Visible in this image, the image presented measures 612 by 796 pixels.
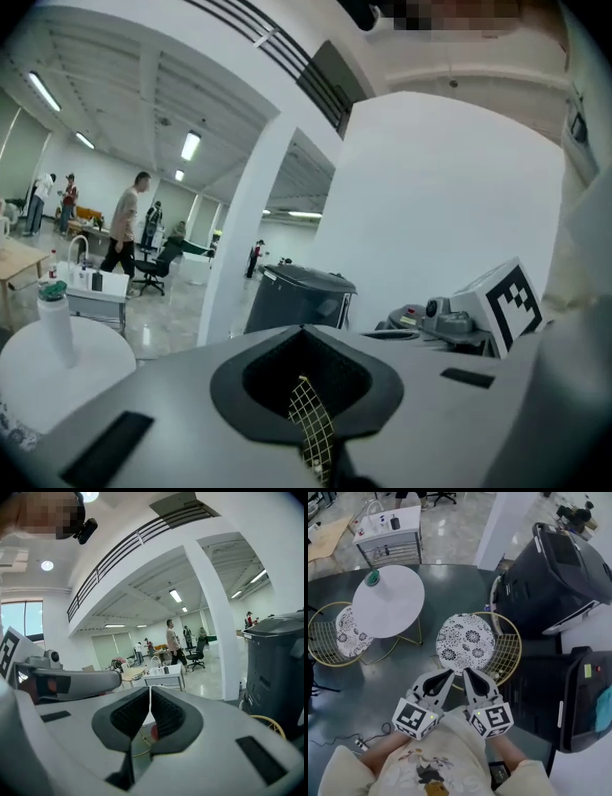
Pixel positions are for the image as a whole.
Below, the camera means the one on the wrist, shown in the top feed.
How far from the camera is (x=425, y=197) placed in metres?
1.119

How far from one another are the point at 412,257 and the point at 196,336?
2.554 m

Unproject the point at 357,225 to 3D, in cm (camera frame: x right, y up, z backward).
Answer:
(50.3, 18.4, -149.2)

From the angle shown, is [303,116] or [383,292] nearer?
[383,292]

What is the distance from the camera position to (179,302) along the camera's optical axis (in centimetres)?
213.6

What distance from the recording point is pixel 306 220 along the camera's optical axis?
4300 mm

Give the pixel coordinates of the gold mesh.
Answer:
[311,431]

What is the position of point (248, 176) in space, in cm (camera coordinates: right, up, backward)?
(-47.2, 56.9, -121.1)

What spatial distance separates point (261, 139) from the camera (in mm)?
1303

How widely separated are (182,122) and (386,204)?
313.7cm

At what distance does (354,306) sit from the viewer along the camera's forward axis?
4.196ft

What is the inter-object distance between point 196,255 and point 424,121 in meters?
4.955

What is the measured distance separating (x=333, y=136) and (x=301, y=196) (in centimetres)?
201.1

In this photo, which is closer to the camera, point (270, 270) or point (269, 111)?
point (270, 270)

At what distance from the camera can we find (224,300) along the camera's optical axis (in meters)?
1.149

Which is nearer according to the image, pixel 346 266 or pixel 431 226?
pixel 431 226

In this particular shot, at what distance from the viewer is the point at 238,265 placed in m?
1.206

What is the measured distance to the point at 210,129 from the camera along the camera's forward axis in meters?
1.888
